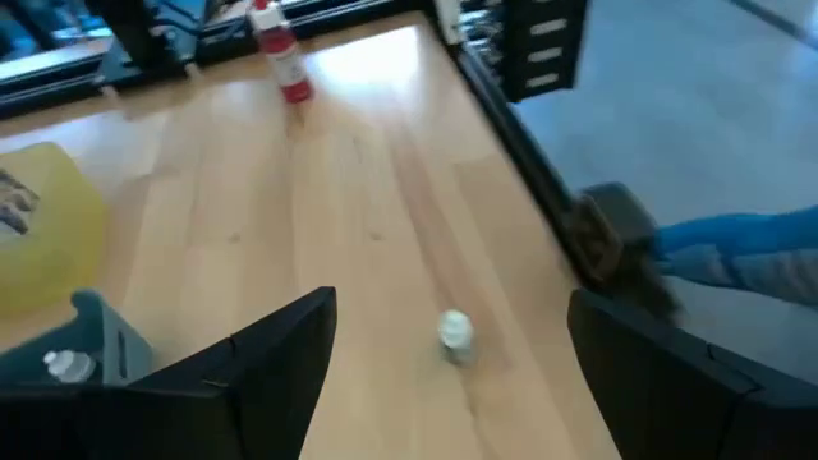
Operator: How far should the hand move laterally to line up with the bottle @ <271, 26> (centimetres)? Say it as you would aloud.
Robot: left fifteen centimetres
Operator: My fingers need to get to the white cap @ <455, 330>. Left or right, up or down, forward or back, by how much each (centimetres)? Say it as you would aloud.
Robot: right one centimetre, down seven centimetres, forward ten centimetres
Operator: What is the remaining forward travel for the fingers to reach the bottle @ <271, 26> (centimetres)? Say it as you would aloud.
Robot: thirty-four centimetres
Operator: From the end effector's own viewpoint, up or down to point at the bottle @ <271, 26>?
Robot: up
